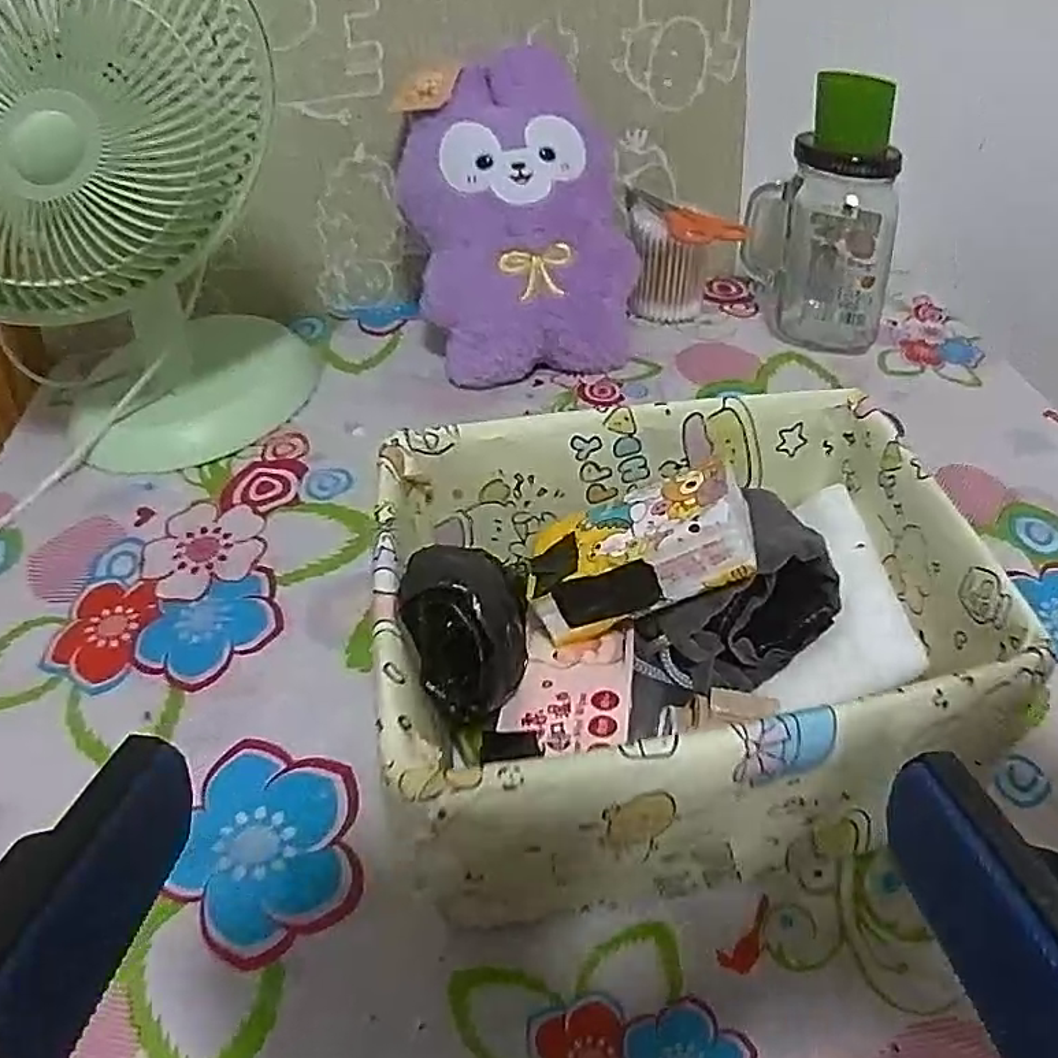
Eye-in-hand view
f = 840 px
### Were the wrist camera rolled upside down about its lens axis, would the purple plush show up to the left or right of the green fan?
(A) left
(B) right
A

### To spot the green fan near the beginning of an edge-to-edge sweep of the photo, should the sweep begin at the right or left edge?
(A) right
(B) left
B

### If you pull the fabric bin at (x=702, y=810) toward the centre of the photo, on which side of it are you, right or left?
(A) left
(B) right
A

